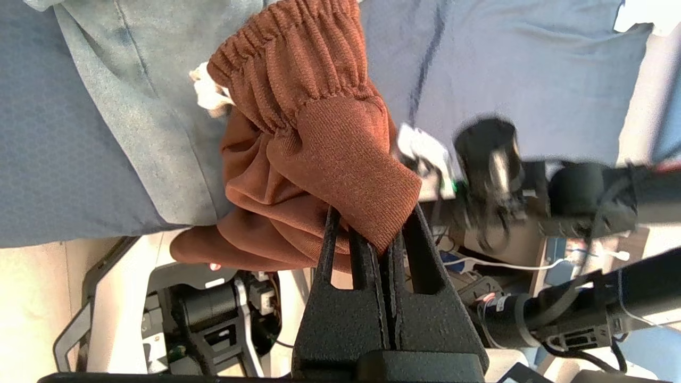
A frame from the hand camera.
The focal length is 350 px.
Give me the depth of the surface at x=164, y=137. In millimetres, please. 316
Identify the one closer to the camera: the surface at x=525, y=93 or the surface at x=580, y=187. surface at x=580, y=187
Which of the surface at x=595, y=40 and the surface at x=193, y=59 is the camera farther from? surface at x=595, y=40
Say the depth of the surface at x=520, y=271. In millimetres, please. 1343
